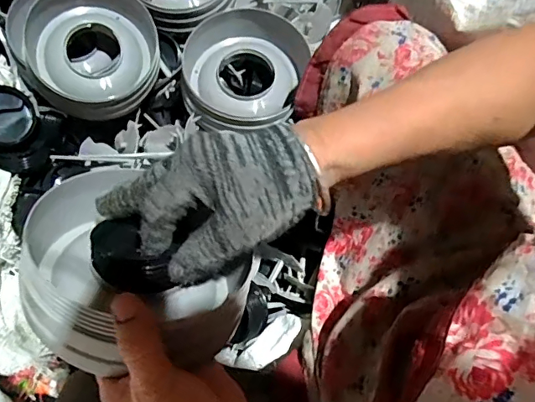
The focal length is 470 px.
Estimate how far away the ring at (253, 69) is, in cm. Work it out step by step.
Edge pixels: (181, 58), (310, 58)
Actual size ≈ 15.9 cm
Size in pixels = 310 − 181 = 129 px
Distance from the camera = focal length × actual size ÷ size in pixels = 470 × 15.9 ÷ 129 = 57.9 cm
